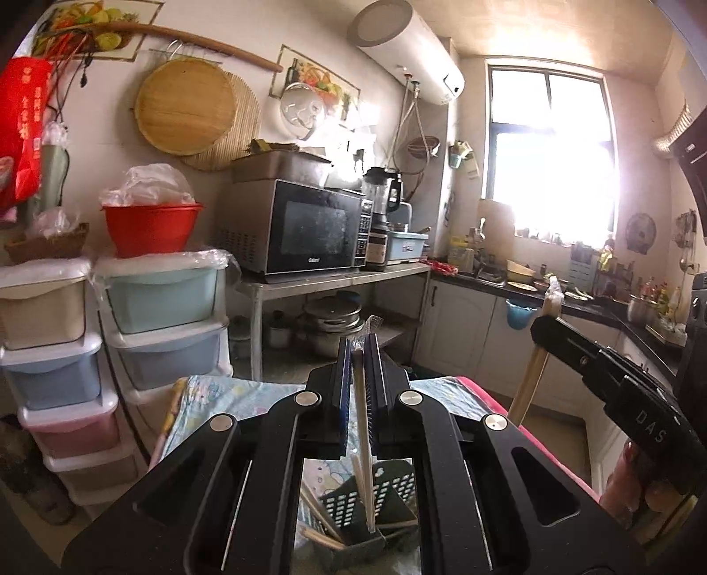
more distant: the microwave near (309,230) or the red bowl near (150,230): The microwave.
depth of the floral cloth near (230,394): 21.3 inches.
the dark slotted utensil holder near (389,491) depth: 10.8 inches.
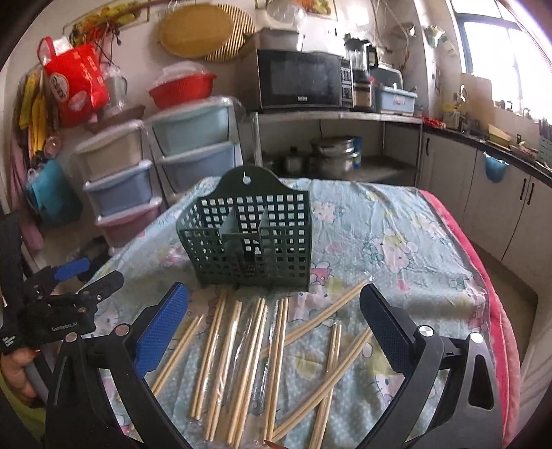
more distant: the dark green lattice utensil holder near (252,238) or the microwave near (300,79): The microwave.
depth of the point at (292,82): 27.7 inches.
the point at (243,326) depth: 9.7 inches.
